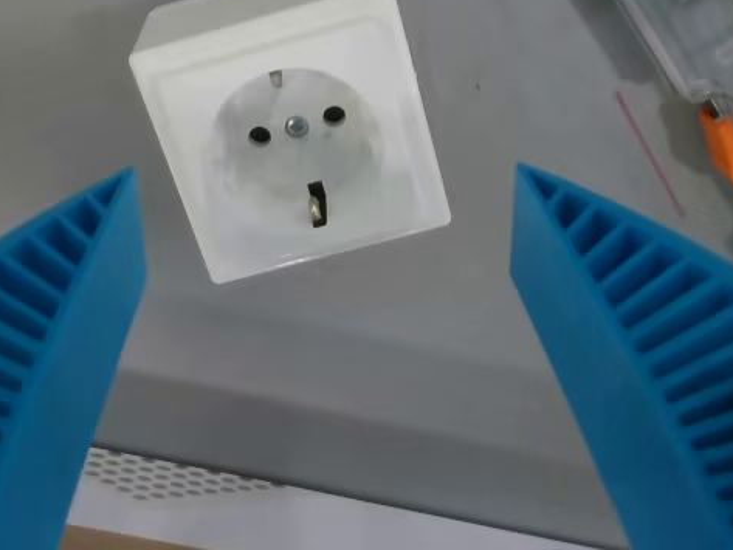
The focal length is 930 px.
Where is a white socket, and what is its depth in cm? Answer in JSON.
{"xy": [276, 78], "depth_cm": 21.7}
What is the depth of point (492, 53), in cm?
25.5
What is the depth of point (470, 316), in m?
0.288
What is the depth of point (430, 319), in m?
0.289
